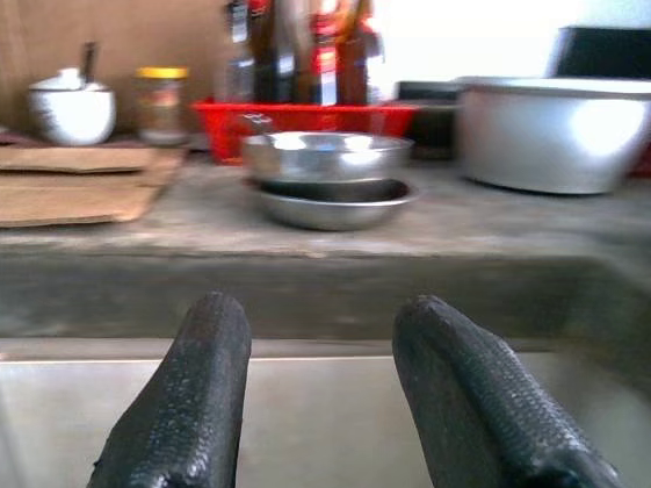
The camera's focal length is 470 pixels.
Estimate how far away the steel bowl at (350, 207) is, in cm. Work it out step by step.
Actual size ≈ 11.5 cm
Endpoints: (266, 212), (403, 205)
Size in the image = √((403 − 266)² + (212 − 205)²) = 137 px
Depth = focal length × actual size / size in the image = 470 × 11.5 / 137 = 39.5 cm
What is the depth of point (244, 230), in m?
0.393
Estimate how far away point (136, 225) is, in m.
0.395
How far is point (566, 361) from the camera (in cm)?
39.5
